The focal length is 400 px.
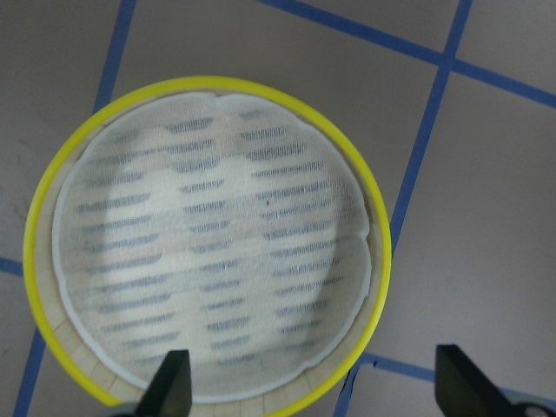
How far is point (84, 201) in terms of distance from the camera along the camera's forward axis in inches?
10.53

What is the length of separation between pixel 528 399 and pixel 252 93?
340mm

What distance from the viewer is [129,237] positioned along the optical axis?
0.278 meters

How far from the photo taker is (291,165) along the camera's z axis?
0.918ft

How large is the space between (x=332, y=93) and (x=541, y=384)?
0.993 ft

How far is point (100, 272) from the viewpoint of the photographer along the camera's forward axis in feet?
0.912

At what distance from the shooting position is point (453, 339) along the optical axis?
1.078 feet

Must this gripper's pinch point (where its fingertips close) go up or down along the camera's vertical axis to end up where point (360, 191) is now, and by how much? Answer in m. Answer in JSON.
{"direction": "up", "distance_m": 0.069}

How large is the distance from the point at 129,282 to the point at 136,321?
2.8 centimetres

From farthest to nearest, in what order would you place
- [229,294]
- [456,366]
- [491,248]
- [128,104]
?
[491,248] → [229,294] → [128,104] → [456,366]

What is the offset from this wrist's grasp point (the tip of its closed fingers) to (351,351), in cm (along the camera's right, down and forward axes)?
(3.4, 3.5, 10.3)

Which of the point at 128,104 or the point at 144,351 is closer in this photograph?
the point at 128,104

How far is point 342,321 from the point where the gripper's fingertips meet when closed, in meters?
0.131

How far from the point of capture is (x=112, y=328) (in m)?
0.279

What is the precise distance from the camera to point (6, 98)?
28.0cm

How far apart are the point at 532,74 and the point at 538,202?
0.102m

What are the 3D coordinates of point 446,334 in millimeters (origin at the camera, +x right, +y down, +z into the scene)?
(134, 105, 328)

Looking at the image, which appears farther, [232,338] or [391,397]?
[391,397]

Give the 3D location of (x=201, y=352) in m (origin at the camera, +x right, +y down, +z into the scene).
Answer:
(-0.058, 0.105, 0.288)

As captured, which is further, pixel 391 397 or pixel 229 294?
pixel 391 397

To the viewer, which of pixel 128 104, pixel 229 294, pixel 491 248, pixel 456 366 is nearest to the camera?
pixel 456 366

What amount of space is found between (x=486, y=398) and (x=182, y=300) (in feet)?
0.711

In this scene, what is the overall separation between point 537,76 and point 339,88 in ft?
0.522

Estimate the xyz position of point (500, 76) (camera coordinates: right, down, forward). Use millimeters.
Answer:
(170, -101, 312)

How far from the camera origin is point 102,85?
28.6 cm

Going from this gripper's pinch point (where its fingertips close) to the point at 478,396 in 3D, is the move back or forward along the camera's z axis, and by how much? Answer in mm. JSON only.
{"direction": "back", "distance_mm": 46}

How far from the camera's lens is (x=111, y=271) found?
27.9 cm
